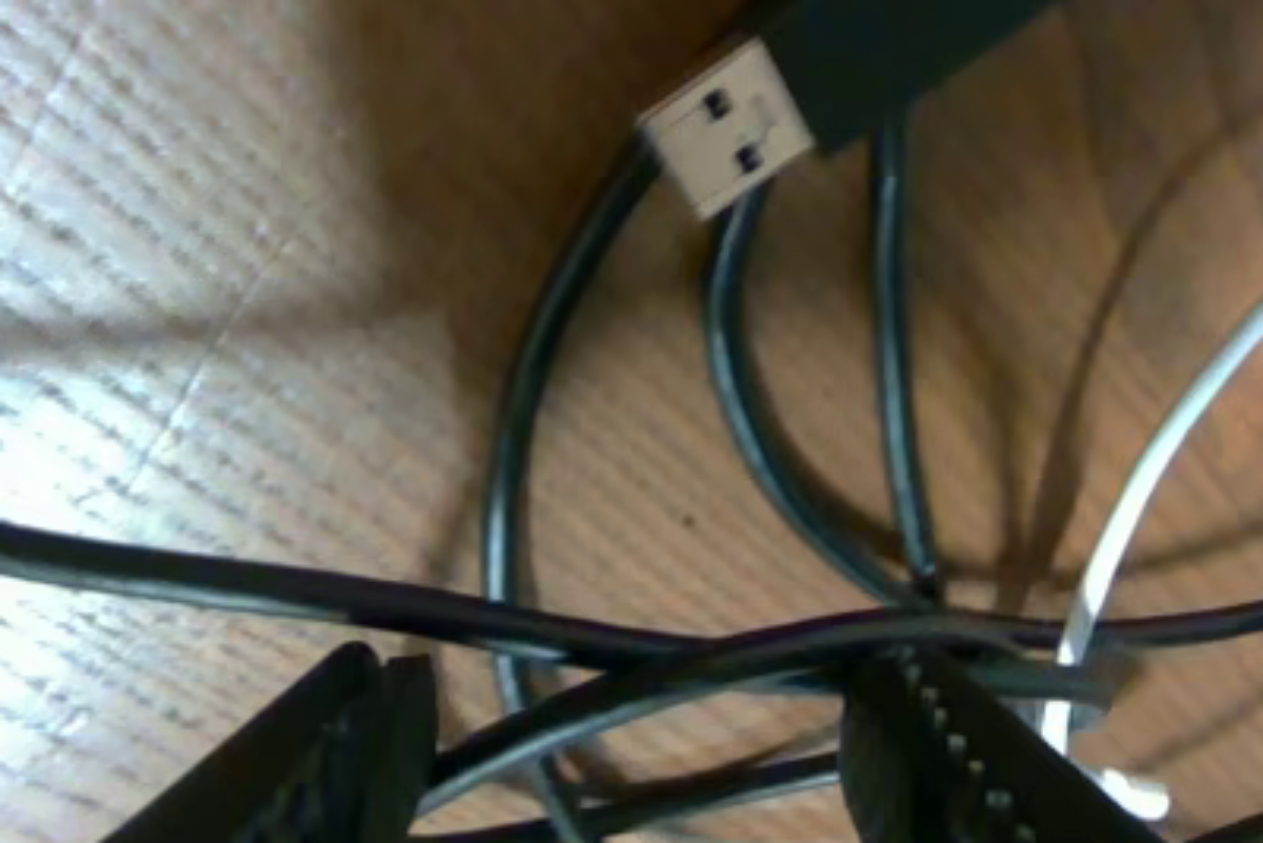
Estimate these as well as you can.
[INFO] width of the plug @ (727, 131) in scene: 1.3 centimetres
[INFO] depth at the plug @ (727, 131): 9.7 centimetres
